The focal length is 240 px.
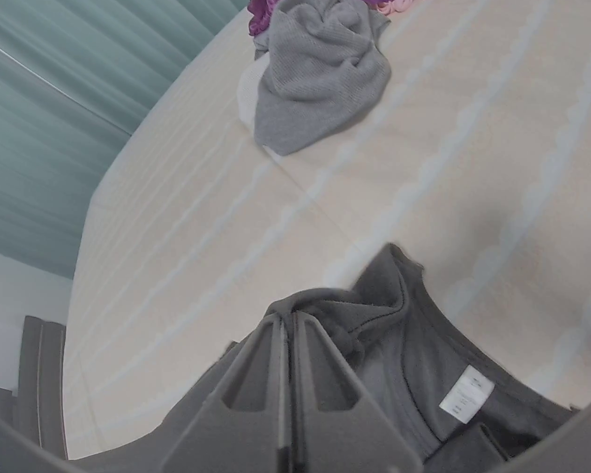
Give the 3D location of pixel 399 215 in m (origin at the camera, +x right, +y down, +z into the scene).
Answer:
(0.080, -0.015, 0.181)

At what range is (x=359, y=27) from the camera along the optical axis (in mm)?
207

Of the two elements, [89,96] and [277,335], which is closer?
[277,335]

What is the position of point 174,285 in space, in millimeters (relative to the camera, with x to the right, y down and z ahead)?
(-168, 74, 321)

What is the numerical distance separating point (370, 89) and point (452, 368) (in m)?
0.235

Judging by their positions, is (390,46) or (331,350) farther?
(390,46)

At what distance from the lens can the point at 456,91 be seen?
0.563ft

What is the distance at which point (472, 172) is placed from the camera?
154 millimetres

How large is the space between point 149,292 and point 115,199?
55.0 centimetres

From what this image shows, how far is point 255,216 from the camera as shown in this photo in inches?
10.65

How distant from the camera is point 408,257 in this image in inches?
6.64

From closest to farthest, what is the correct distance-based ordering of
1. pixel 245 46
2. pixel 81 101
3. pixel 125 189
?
pixel 245 46 → pixel 125 189 → pixel 81 101

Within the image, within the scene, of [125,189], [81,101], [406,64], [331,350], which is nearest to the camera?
[331,350]

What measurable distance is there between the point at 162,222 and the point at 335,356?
42.4cm

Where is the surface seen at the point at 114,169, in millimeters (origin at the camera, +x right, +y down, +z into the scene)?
(-851, -285, 934)

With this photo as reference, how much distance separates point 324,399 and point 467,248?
0.144 meters

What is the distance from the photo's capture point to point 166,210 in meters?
0.411

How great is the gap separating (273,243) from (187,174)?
0.270 meters

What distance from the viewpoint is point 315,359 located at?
2.74 inches

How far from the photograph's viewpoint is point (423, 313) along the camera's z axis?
14.9 cm

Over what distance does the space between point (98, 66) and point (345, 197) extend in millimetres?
1510

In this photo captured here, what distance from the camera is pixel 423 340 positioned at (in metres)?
0.142

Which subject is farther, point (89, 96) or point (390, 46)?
point (89, 96)
